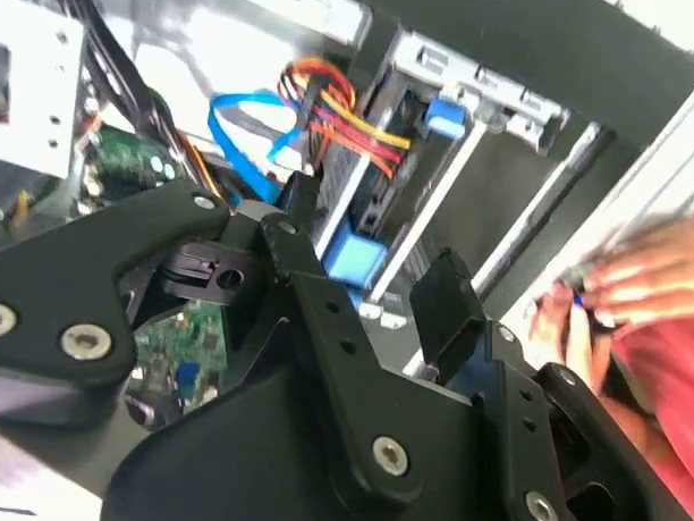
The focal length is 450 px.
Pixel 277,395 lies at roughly 7.2 centimeters from the camera.
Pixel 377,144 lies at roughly 19.4 centimeters from the camera.
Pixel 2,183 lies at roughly 20.3 centimeters from the camera.
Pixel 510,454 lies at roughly 7.3 centimeters from the camera.
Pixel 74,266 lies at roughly 7.0 centimeters from the camera.
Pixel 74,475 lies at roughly 5.6 centimeters from the camera.
